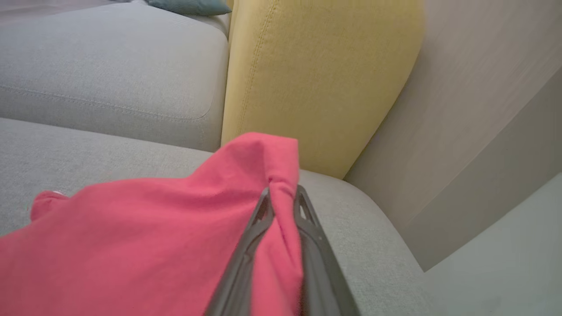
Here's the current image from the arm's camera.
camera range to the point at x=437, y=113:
35.8 cm
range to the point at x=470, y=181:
32.5 cm
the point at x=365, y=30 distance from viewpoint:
32.1 cm
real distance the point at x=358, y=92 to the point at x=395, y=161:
15.4 cm
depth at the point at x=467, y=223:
36.9 cm
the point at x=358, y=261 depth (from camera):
25.1 cm
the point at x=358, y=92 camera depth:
38.1 cm
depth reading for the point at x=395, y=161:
42.4 cm
